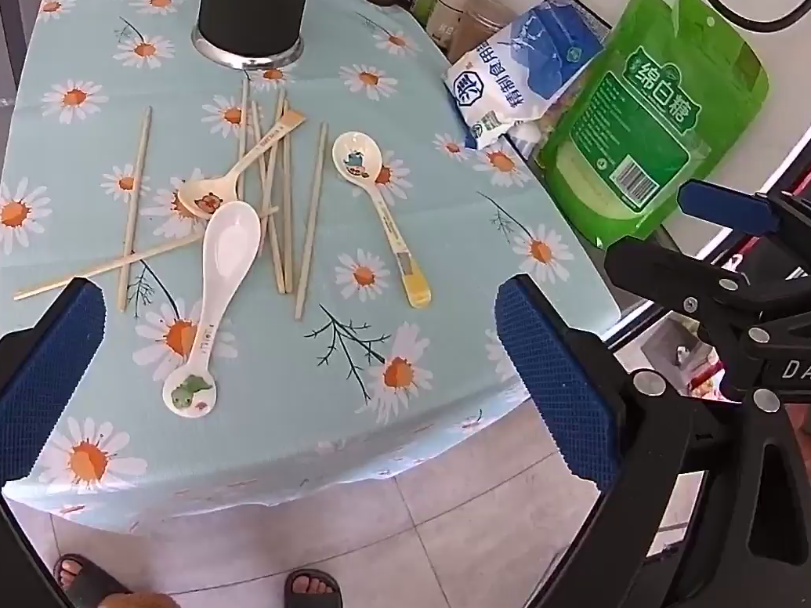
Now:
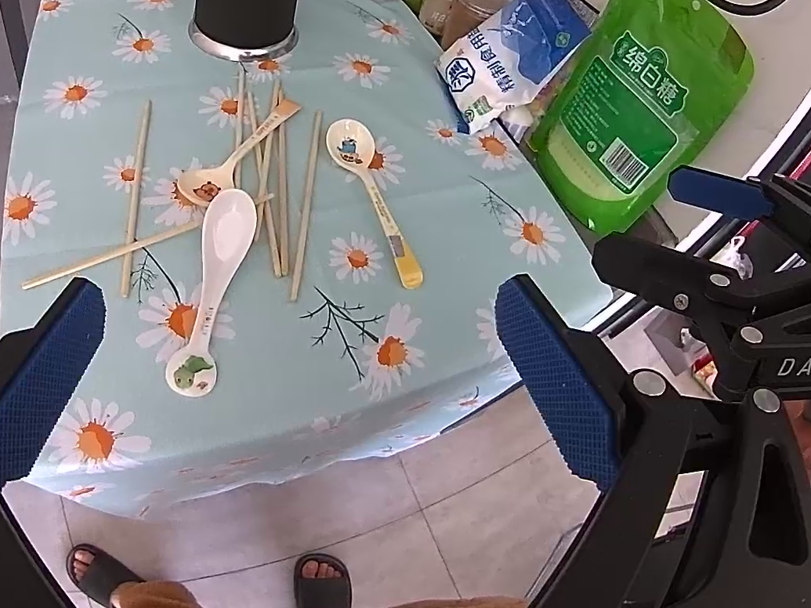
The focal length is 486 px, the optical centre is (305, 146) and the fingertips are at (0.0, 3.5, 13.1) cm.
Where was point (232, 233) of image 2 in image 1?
[235, 248]
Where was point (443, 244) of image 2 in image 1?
[452, 261]
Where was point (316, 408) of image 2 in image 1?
[320, 431]
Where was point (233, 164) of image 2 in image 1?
[236, 176]
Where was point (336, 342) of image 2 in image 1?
[341, 363]
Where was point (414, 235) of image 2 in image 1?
[422, 252]
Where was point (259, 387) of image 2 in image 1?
[260, 408]
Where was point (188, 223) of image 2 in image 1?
[188, 236]
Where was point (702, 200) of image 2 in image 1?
[713, 214]
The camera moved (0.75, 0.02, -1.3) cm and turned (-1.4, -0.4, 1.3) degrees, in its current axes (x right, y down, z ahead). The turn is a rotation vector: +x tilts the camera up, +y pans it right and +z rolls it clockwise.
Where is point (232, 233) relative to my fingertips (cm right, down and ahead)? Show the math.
Match in image 1: (235, 248)
Lens distortion: small
With the camera's turn undone = (235, 248) rotated by (1.4, 0.4, -1.3) degrees = (241, 237)
Disparity in x = 241 - 232 = 9 px, too small to triangulate
Depth by eye ≈ 32.4 cm
Right of the camera ≈ -5.0 cm
Down from the camera ≈ 5.9 cm
From the fingertips = (right, down, depth) - fingertips = (-5.0, 5.9, 32.4) - (0.0, 3.5, 13.1) = (-5.0, 2.4, 19.3) cm
Between the fingers? no
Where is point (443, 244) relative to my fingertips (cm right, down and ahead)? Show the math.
Match in image 1: (452, 261)
Lens distortion: too large to triangulate
Depth by eye ≈ 36.7 cm
Right of the camera ≈ 10.9 cm
Down from the camera ≈ 7.7 cm
From the fingertips = (right, down, depth) - fingertips = (10.9, 7.7, 36.7) - (0.0, 3.5, 13.1) = (10.9, 4.2, 23.6) cm
Between the fingers? no
